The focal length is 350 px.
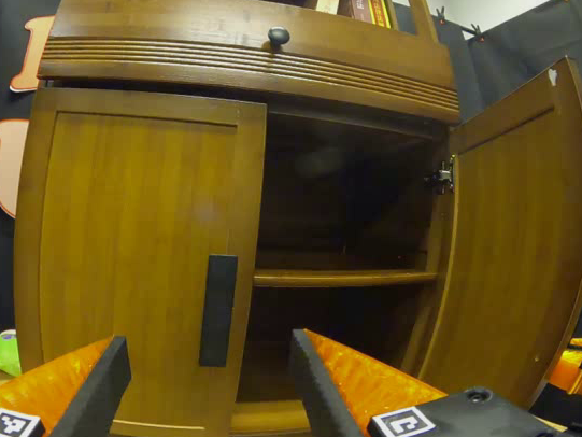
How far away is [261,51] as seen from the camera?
366mm

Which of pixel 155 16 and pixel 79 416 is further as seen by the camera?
pixel 155 16

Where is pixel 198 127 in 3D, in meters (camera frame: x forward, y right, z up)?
(0.358, -0.100, 0.114)

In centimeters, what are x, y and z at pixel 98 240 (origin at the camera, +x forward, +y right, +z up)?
(32.7, -20.4, -3.2)

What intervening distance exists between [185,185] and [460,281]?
1.195 feet

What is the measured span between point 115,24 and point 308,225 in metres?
0.599

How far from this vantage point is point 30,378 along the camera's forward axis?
0.273ft

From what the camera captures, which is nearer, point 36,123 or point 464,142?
point 36,123

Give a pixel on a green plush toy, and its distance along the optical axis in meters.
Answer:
(1, 352), 0.453 meters

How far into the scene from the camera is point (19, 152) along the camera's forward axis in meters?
0.696

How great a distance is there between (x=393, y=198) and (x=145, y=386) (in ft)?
1.682

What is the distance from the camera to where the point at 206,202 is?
1.193 ft

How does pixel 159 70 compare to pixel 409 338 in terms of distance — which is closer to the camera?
pixel 159 70

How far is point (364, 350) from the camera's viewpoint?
0.639 m

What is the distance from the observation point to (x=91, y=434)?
7.9 centimetres

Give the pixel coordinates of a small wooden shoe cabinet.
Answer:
(166, 59)

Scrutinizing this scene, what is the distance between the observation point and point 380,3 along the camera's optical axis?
1.858 feet

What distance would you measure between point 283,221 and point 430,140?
15.59 inches

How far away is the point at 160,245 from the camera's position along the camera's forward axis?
35.0cm
